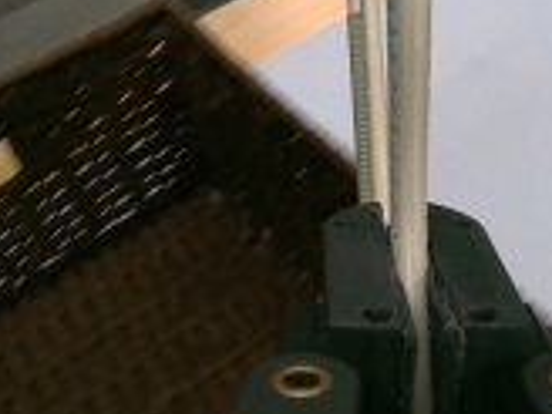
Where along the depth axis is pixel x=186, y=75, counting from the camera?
34.7 centimetres
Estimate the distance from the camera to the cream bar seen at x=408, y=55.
8.1 centimetres
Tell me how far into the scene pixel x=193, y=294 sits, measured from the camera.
36.5 centimetres
